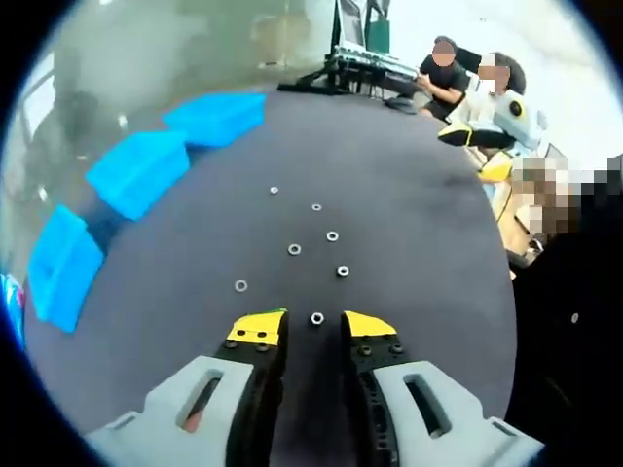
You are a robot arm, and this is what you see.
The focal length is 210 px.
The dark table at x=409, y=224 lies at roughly 19 cm from the camera.
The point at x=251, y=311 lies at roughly 13 cm from the camera.
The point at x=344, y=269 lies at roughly 15 cm from the camera.
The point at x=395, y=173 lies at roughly 25 cm from the camera.
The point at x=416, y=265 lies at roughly 16 cm from the camera.
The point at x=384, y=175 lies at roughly 25 cm from the camera.
